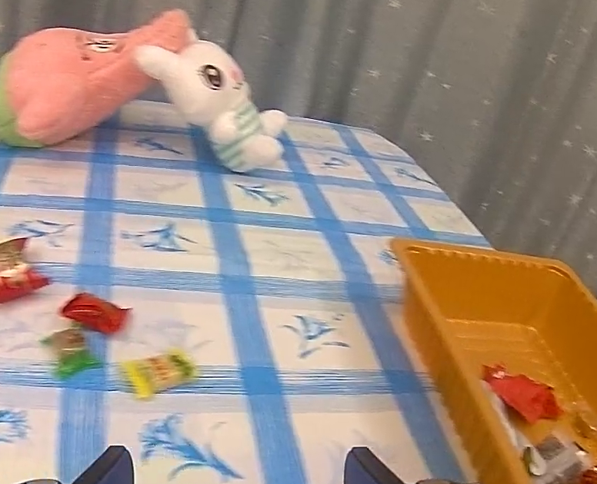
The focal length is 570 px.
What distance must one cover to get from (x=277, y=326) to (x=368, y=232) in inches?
8.09

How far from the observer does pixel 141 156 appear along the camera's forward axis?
643mm

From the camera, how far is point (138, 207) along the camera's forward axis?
0.539m

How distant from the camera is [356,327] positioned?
471mm

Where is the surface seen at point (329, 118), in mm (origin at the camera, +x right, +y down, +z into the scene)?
(55, -213, 976)

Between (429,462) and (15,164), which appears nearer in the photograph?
(429,462)

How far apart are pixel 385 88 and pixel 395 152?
161mm

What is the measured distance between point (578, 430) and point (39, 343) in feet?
1.412

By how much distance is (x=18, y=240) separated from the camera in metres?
0.415

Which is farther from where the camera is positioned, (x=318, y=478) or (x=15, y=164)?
(x=15, y=164)

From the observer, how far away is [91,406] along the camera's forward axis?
330 millimetres

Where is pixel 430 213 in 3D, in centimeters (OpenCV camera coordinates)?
(16.3, -3.8, 70.2)

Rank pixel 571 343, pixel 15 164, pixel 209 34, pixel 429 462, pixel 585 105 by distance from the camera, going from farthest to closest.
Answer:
pixel 585 105, pixel 209 34, pixel 15 164, pixel 571 343, pixel 429 462

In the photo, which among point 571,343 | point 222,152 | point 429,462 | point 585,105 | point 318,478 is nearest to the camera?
point 318,478

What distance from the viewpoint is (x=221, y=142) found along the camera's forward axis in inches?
24.39

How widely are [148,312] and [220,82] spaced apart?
0.938 feet

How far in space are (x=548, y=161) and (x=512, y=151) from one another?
8.8 cm

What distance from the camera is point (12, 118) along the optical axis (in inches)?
21.42

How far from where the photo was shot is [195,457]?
32.0cm

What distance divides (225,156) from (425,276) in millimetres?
271

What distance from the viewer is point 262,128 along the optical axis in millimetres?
655

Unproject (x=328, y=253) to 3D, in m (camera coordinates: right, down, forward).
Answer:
(0.029, 0.010, 0.557)

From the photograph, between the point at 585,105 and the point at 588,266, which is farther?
the point at 588,266
